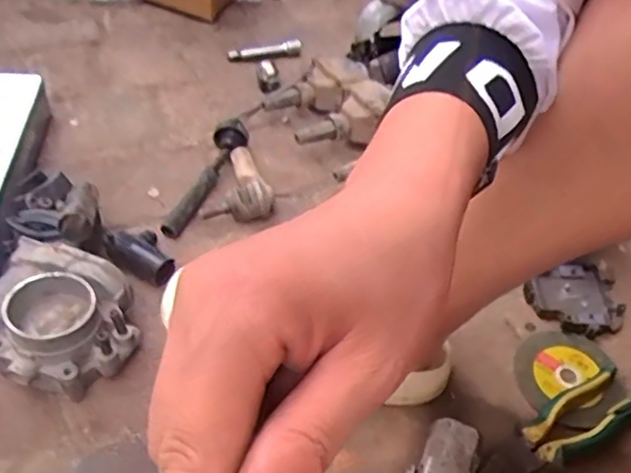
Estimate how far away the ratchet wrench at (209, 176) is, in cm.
67.9
